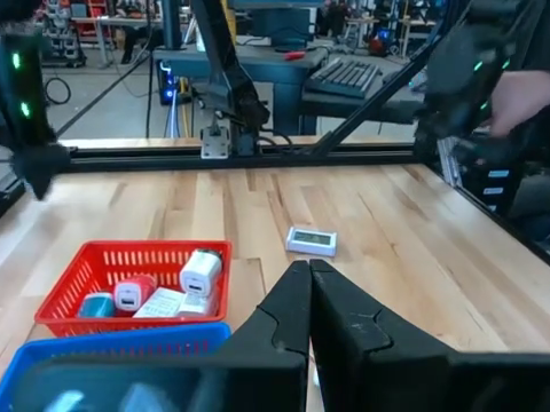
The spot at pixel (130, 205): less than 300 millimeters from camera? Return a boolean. False
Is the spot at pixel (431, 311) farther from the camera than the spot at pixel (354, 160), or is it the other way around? spot at pixel (354, 160)
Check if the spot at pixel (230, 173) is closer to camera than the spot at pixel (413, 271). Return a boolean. False
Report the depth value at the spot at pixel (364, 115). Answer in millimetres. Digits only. 692
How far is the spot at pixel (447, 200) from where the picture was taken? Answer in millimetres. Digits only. 614
